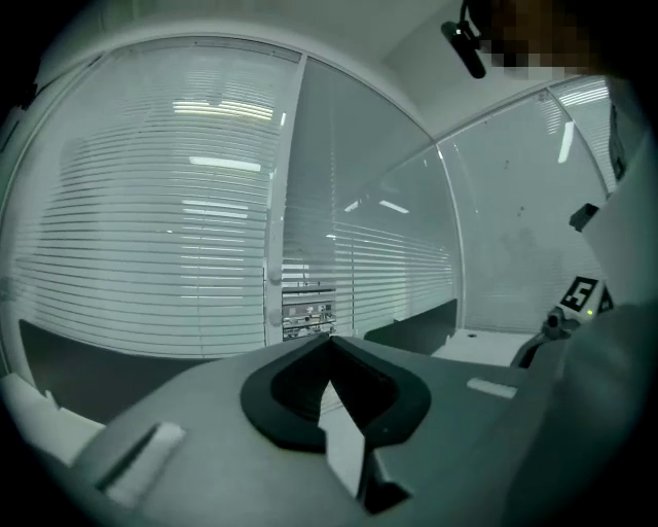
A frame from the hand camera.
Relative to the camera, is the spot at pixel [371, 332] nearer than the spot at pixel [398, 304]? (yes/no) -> Yes.
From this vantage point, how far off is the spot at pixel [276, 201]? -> Approximately 35.2 cm.
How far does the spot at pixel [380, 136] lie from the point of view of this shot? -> Approximately 65.2 cm.
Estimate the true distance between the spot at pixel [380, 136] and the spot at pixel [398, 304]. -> Approximately 81.2 cm.
